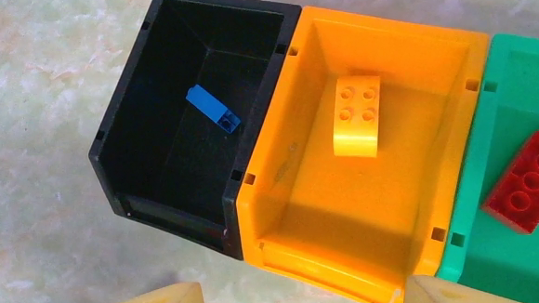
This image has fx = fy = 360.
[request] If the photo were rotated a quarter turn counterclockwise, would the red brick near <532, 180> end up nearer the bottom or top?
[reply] Top.
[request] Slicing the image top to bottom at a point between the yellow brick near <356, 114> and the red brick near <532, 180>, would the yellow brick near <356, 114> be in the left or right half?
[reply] Left.
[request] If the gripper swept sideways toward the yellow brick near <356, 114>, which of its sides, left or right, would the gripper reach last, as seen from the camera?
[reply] Right.
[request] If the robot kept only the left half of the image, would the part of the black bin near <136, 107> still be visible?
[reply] Yes.
